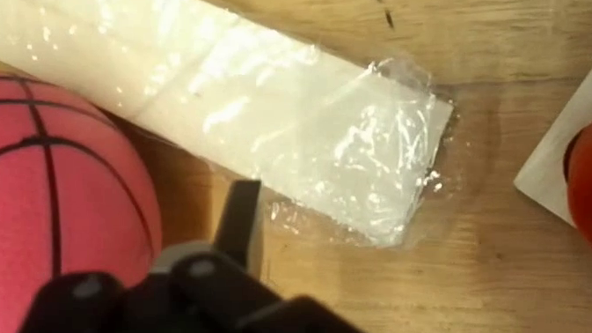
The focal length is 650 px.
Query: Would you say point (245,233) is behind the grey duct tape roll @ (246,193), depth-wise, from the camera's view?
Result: This photo doesn't show any grey duct tape roll.
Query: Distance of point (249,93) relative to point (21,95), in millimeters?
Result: Roughly 72mm in a straight line.
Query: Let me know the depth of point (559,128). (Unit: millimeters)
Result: Point (559,128) sits about 202mm away.
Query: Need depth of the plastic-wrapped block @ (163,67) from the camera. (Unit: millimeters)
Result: 228mm or so.
